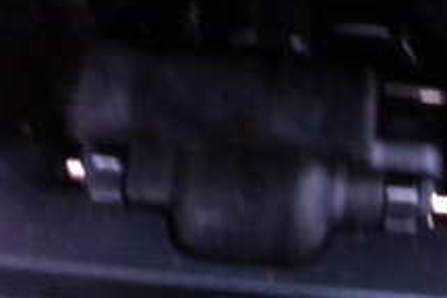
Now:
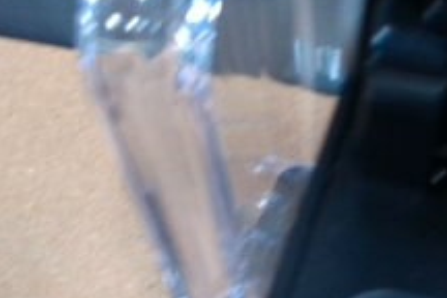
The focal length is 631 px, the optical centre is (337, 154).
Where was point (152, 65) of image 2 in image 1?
out of view
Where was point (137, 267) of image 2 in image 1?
out of view
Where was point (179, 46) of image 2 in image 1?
out of view
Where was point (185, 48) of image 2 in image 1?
out of view
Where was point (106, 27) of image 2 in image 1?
out of view
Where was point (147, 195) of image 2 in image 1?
out of view
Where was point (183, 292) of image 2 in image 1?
out of view
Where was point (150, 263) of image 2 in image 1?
out of view
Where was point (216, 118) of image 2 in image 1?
out of view
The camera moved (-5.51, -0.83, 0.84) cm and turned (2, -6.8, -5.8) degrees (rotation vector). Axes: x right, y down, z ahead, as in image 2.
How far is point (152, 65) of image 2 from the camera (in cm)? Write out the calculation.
Match in image 1: out of view, so can't triangulate
Depth ≈ 13.1 cm
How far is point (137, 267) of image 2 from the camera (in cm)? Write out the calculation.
Match in image 1: out of view, so can't triangulate
Depth ≈ 39.1 cm
